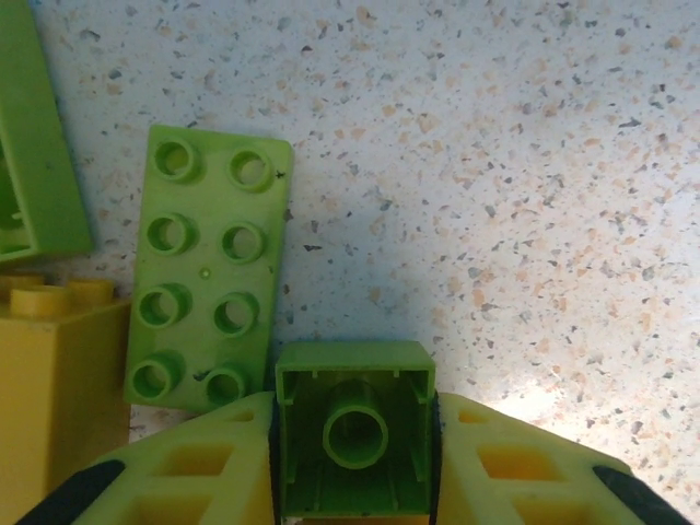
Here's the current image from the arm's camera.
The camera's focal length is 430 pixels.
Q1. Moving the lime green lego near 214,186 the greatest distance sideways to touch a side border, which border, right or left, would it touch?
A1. Right

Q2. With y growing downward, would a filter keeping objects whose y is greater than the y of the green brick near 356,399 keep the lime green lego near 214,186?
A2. No

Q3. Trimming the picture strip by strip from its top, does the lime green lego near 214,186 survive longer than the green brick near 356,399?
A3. No

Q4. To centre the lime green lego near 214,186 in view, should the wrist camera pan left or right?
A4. Left

